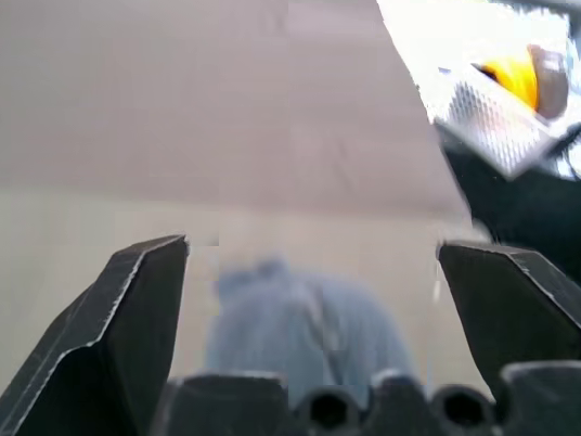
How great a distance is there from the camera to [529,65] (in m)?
0.674

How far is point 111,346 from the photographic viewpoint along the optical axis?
2.35 inches

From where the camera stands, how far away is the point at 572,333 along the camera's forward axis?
6.2 centimetres

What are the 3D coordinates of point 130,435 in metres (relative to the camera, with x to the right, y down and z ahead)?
(-0.025, 0.034, 0.066)

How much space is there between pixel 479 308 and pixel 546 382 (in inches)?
1.48

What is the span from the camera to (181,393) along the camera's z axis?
0.167 ft

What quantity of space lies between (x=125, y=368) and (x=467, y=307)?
2.79 inches

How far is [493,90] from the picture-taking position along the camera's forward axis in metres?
0.669

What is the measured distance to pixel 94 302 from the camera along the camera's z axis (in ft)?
0.213

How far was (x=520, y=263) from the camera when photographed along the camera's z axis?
7.6 centimetres

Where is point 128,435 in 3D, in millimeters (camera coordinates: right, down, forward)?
(-26, 34, 66)

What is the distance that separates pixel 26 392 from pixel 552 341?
7.6 cm

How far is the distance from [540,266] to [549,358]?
1.7 cm

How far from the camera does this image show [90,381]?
2.34 inches

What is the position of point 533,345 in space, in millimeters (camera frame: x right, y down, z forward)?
(40, 21, 70)

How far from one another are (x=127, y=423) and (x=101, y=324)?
0.67 inches

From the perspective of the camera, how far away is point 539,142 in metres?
0.675
